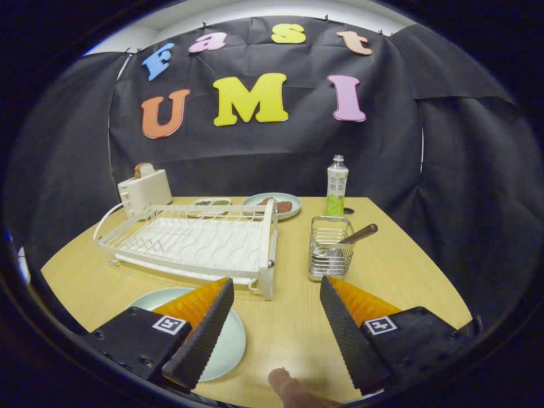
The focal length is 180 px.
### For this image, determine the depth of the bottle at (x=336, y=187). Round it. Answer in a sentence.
It's 48 centimeters away.

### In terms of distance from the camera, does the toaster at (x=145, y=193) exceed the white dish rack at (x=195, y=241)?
Yes.

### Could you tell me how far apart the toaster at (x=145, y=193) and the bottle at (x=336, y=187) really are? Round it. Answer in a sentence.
I get 63 centimeters.

